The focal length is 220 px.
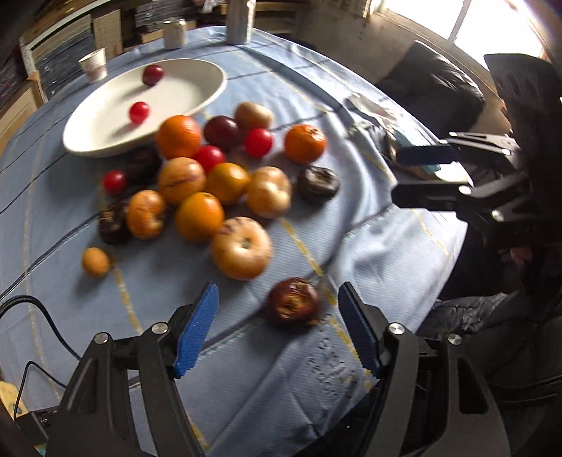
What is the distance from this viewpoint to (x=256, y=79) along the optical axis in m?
0.306

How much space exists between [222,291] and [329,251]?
0.098m

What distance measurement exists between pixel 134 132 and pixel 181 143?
11.7 centimetres

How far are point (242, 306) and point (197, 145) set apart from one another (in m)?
0.146

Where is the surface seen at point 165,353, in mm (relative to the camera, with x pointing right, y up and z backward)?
(-40, -43, -61)

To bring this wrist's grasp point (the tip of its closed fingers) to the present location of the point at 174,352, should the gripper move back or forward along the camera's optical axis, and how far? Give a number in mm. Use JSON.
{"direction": "back", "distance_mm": 68}

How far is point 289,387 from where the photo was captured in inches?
5.03

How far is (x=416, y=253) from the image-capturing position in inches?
7.57

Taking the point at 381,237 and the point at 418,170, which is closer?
the point at 381,237

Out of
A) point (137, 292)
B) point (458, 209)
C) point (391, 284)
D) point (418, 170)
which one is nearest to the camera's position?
point (458, 209)

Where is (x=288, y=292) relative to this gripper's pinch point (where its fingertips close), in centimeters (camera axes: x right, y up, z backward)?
(0.8, -0.8, -1.7)

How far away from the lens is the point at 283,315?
0.140 metres

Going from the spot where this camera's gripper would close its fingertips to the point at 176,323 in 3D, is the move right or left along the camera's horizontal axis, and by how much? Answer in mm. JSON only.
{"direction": "left", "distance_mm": 42}

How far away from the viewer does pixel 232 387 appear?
0.128m

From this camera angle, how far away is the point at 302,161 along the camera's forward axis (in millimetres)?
217

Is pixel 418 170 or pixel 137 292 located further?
pixel 418 170

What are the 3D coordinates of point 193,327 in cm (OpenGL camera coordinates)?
(-3.5, -3.9, -7.7)

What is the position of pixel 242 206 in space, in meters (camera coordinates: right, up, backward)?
(-0.032, 0.023, -0.191)

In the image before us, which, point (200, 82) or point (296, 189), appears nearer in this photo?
point (296, 189)

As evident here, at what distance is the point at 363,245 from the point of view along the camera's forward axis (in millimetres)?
192

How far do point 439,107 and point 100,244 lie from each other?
1218 millimetres

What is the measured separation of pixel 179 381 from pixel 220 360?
0.039 meters

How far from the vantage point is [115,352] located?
0.183 feet

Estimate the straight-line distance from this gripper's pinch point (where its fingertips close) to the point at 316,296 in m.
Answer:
0.035

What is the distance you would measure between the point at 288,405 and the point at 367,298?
11.0 cm

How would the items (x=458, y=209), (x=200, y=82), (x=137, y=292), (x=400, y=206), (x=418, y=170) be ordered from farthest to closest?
(x=200, y=82) → (x=418, y=170) → (x=137, y=292) → (x=400, y=206) → (x=458, y=209)

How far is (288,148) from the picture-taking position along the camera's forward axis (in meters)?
0.212
